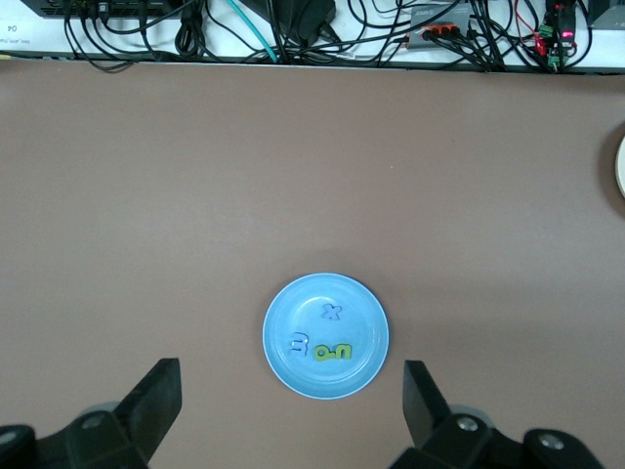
width of the blue plate near 355,294 in scene: 20.1 centimeters
the blue plate near 355,294 range from camera: 61.5 centimeters
